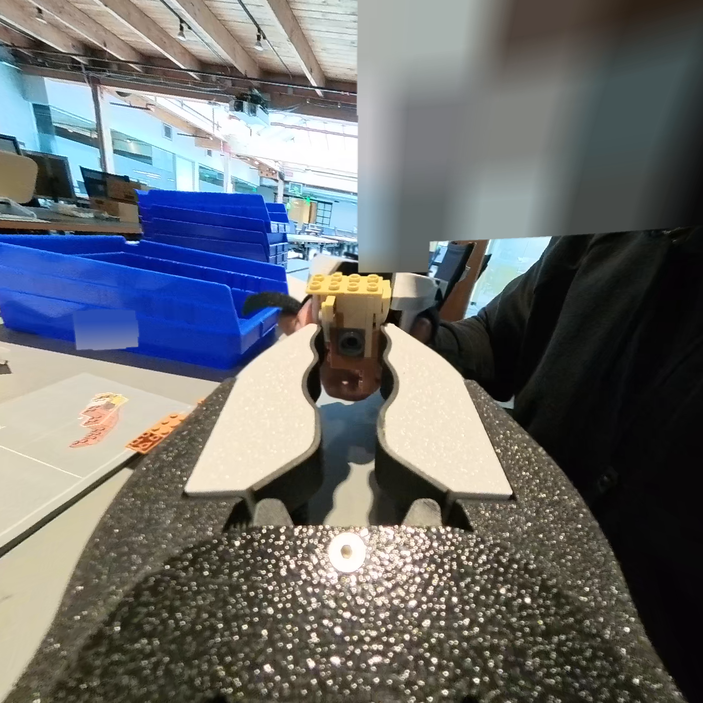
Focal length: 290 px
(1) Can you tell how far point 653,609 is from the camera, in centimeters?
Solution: Point 653,609 sits about 16.3cm away.
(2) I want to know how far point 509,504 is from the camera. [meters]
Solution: 0.060m.
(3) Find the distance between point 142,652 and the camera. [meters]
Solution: It's about 0.039m away.
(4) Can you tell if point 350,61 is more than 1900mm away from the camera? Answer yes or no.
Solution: Yes
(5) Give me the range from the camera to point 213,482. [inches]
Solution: 2.5in.
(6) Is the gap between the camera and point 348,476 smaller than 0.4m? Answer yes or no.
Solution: Yes
